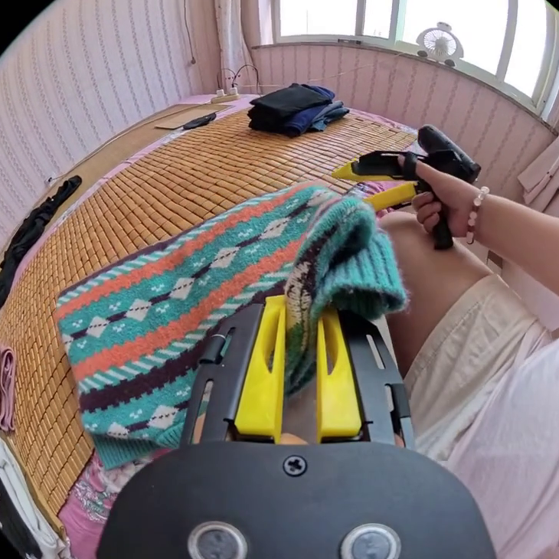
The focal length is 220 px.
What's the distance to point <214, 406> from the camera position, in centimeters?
6.4 cm

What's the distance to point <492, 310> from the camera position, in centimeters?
14.3 cm

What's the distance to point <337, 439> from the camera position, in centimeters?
5.5 cm

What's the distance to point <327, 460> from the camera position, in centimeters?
4.2 cm

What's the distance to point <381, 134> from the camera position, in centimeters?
58.7 cm

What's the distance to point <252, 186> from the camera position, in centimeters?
43.9 cm

